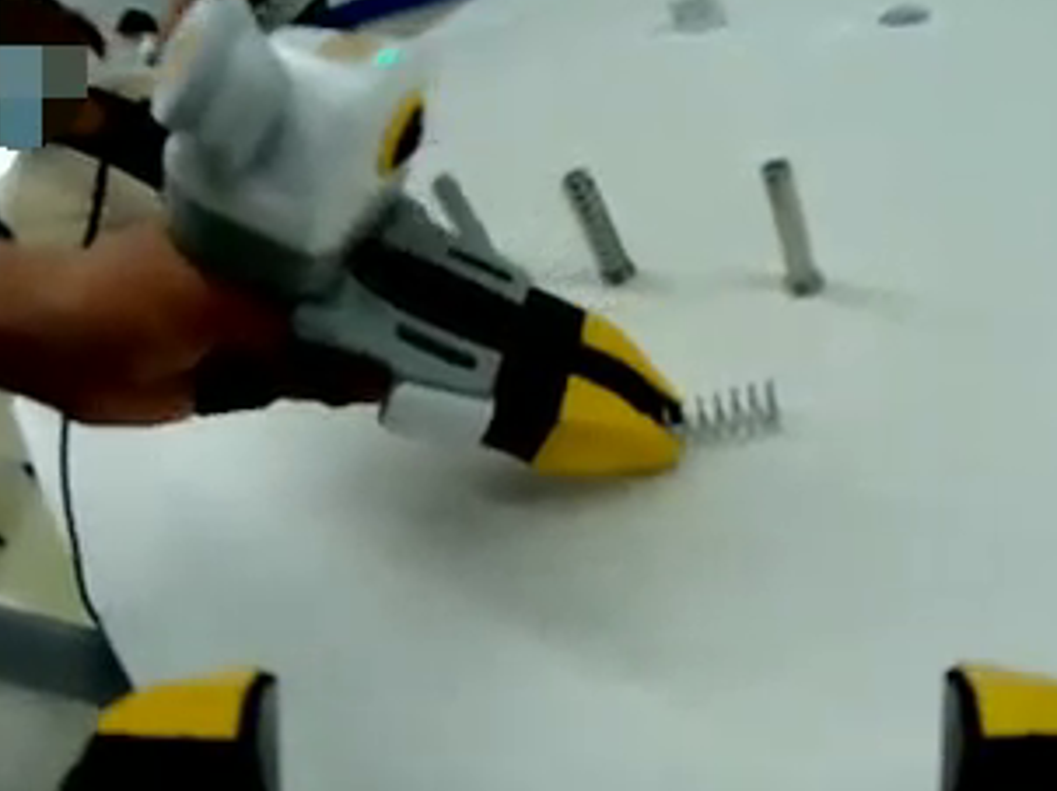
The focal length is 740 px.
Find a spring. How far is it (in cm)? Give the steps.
Location: (729, 414)
Endpoints: (682, 420), (780, 408)
Span in pixels = √((780 − 682)² + (420 − 408)²) = 99 px
True span ≈ 3.5 cm
Depth = focal length × true span ÷ span in pixels = 740 × 3.5 ÷ 99 = 26.2 cm
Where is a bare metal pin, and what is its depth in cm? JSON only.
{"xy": [589, 211], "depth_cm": 31.8}
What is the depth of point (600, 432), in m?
0.229
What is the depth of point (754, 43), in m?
0.509
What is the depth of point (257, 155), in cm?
17.4
